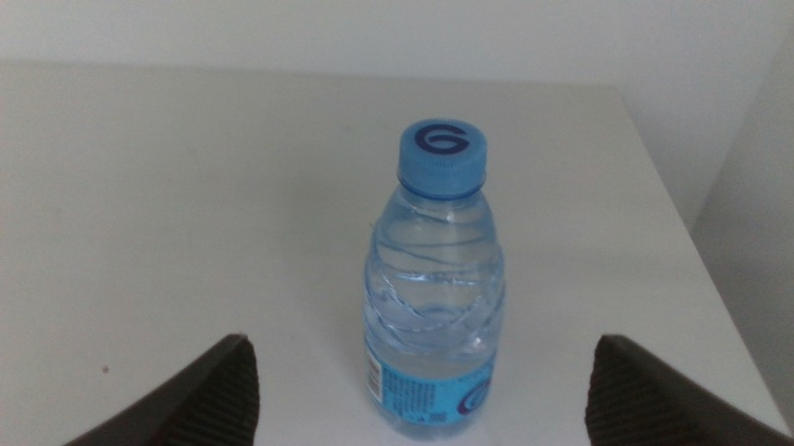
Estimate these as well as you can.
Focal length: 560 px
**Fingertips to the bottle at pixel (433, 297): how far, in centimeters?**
approximately 10.0 cm

